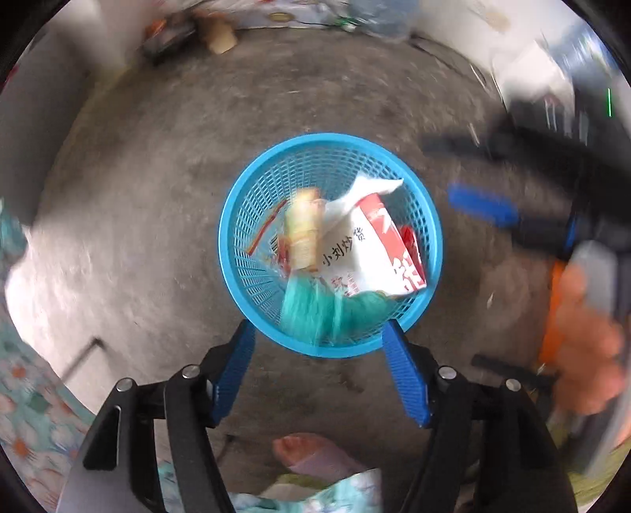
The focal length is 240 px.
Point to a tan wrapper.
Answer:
(302, 233)

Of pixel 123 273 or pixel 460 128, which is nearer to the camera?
pixel 123 273

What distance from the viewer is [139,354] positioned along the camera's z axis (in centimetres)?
39.4

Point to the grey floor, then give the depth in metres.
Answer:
[138, 221], 0.409 metres

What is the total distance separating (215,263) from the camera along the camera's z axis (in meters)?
0.426

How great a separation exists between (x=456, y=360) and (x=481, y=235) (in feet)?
0.939

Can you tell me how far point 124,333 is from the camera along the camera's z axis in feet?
1.285

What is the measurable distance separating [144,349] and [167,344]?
6.7 centimetres

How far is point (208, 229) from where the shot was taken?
428mm

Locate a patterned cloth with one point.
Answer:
(28, 399)

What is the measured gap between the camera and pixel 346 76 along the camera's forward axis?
0.451 m

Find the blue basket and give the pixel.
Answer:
(237, 284)

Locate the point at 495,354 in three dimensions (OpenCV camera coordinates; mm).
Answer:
(443, 219, 451)

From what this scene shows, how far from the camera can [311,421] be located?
0.418m

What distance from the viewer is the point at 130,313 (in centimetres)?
39.6

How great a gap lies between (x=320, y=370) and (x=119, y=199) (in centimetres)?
57.7

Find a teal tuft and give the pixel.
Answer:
(327, 316)

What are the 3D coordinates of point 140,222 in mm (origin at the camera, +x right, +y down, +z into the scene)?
(-372, -93, 410)

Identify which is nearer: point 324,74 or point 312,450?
point 312,450

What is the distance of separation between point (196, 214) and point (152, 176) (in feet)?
0.515

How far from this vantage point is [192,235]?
424mm
